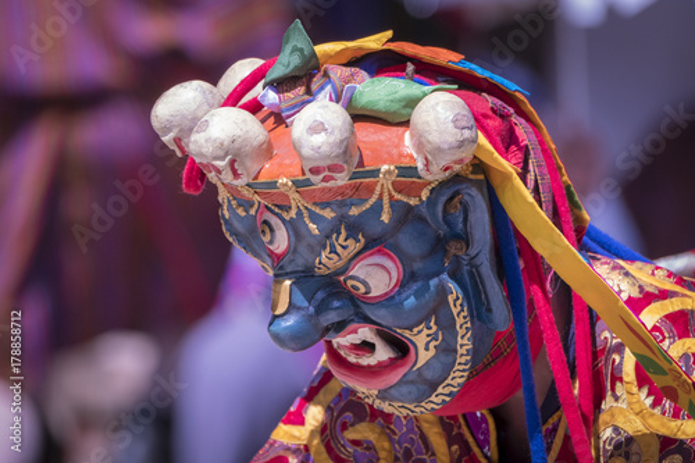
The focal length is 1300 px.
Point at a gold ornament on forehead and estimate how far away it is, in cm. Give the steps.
Location: (338, 252)
Edge pixels: (316, 271), (360, 234)
Apparent size = √((360 − 316)² + (271 − 234)²) = 57 px
True size ≈ 6.2 cm
Distance from the camera = focal length × true size ÷ apparent size = 1300 × 6.2 ÷ 57 = 141.4 cm
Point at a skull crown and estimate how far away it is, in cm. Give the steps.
Location: (313, 131)
Edge pixels: (152, 123), (474, 142)
Apparent size = √((474 − 152)² + (142 − 123)²) = 323 px
True size ≈ 32.5 cm
Distance from the camera = focal length × true size ÷ apparent size = 1300 × 32.5 ÷ 323 = 130.8 cm
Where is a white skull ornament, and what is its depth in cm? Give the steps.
Location: (441, 135)
Edge pixels: (437, 178), (446, 92)
Apparent size = √((446 − 437)² + (178 − 92)²) = 86 px
True size ≈ 8.6 cm
Distance from the camera = focal length × true size ÷ apparent size = 1300 × 8.6 ÷ 86 = 130.0 cm
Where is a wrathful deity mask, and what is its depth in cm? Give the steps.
Location: (359, 217)
Edge pixels: (256, 61), (473, 406)
Apparent size = √((473 − 256)² + (406 − 61)²) = 408 px
True size ≈ 43.7 cm
Distance from the camera = focal length × true size ÷ apparent size = 1300 × 43.7 ÷ 408 = 139.2 cm
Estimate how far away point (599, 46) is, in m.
1.866
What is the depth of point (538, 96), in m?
1.889
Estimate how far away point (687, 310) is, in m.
1.547
